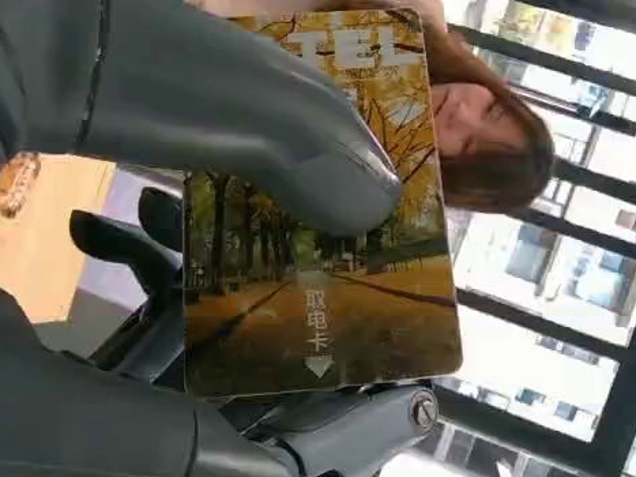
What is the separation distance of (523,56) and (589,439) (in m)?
2.266

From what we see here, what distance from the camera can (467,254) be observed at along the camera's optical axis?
11.586 feet

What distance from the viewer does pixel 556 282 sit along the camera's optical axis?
3.370m

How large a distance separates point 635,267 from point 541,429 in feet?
3.584

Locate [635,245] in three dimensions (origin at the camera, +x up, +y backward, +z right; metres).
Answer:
(-0.040, -3.216, 1.826)

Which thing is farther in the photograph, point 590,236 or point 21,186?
point 590,236

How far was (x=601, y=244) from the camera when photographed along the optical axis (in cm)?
329.4

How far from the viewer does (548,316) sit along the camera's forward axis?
3363 mm

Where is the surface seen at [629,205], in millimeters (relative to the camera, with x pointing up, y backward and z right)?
(195, -3237, 1797)

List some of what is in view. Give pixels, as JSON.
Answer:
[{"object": "card", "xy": [326, 293]}]

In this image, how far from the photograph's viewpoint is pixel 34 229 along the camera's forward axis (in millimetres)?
662

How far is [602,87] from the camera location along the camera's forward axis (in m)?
3.274

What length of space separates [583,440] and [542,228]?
4.181 ft

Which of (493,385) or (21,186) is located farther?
(493,385)

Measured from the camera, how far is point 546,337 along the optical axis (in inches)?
130.73

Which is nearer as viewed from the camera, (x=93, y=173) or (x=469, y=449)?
(x=93, y=173)

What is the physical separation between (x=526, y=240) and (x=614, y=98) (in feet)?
3.101

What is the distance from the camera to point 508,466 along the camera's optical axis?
11.245ft
